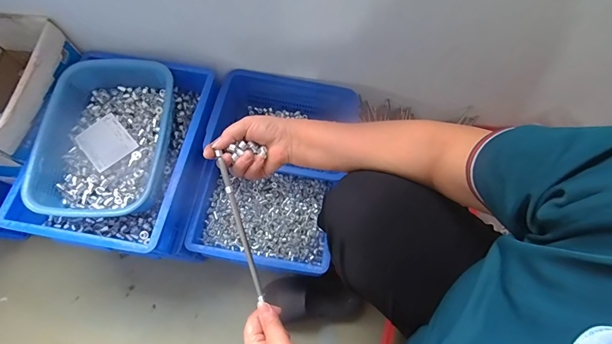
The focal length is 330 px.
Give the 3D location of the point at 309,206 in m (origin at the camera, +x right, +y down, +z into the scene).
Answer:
(0.007, 0.076, 0.746)

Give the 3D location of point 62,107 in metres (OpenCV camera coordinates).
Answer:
(-0.519, -0.137, 0.708)

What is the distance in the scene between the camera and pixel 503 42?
0.644m

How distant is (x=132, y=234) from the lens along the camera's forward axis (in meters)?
0.678

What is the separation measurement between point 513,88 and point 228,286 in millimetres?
847

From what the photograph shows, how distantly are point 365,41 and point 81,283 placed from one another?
90.7 centimetres

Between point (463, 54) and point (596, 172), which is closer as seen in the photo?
point (596, 172)

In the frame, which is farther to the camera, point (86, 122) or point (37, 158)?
point (86, 122)

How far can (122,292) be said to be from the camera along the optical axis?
0.855m

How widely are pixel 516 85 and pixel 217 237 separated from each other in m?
0.752

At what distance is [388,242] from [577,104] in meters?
0.681

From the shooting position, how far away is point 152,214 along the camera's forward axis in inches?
27.15

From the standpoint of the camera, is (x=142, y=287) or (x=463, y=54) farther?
(x=142, y=287)

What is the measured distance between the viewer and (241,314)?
849 mm

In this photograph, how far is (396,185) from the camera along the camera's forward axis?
41.8 centimetres

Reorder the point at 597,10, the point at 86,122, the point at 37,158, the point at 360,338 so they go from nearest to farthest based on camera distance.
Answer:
the point at 597,10, the point at 37,158, the point at 86,122, the point at 360,338

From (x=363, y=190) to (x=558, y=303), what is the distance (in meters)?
0.235

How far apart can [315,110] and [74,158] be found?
538mm

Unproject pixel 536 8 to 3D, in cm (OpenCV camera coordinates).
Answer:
(38.6, -27.4, 55.6)

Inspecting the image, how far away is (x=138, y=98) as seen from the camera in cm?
75.2

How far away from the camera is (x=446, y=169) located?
1.233 feet

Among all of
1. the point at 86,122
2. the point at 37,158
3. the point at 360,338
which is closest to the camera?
the point at 37,158

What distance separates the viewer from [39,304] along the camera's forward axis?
837 millimetres
